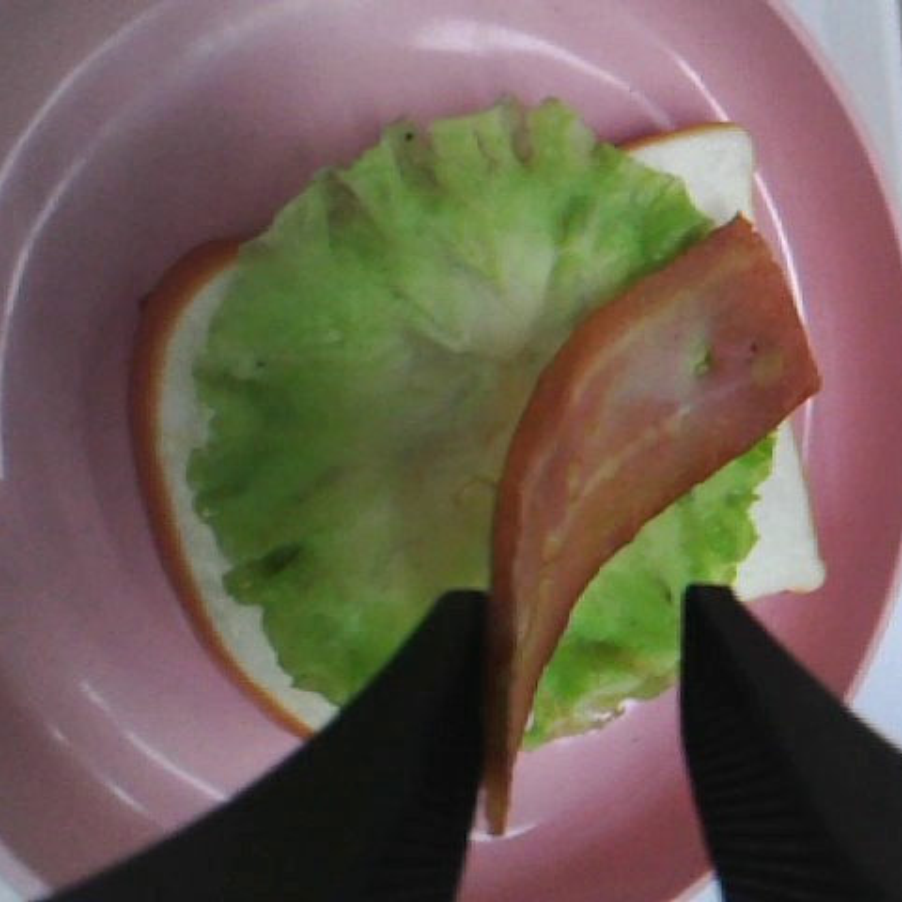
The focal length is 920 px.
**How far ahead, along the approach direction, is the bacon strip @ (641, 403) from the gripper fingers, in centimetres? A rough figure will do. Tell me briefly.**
Approx. 5 cm.

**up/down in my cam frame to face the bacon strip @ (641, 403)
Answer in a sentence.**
Move up in the image.

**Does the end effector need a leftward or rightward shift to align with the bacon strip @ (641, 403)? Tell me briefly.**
Easy: right.

